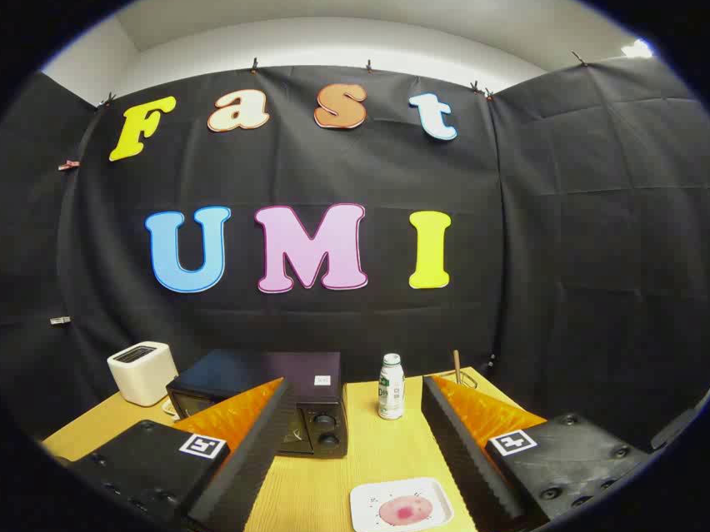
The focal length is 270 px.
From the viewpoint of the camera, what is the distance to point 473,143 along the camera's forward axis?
3.248 ft

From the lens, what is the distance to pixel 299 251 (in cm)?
86.3

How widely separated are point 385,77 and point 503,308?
1250mm

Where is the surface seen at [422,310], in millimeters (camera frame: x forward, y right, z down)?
(954, 245, 187)

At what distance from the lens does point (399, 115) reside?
91.8cm

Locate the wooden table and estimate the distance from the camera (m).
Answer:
(367, 454), 0.422 m

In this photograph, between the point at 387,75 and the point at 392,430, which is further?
the point at 387,75

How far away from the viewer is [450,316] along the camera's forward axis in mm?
980

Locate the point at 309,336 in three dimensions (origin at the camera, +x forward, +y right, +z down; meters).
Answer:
(0.871, -0.151, 0.269)

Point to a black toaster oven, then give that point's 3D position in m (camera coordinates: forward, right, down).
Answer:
(317, 394), at (0.397, -0.063, 0.240)

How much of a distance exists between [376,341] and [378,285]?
230mm

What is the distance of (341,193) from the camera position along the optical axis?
34.81 inches

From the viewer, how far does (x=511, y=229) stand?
0.984m

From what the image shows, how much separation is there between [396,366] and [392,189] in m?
0.672

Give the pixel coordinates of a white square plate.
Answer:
(371, 522)

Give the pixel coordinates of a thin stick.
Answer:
(457,366)

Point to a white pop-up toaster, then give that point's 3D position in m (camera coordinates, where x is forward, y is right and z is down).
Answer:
(142, 372), at (0.482, -0.545, 0.310)

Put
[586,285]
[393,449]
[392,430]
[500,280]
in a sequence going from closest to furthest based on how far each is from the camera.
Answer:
[393,449] → [392,430] → [586,285] → [500,280]

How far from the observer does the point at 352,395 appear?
27.17 inches

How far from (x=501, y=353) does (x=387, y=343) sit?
1.779 ft

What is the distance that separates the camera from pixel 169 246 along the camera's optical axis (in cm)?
76.6

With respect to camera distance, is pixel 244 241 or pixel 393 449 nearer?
pixel 393 449

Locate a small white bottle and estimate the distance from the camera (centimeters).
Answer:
(392,386), 55.0 centimeters
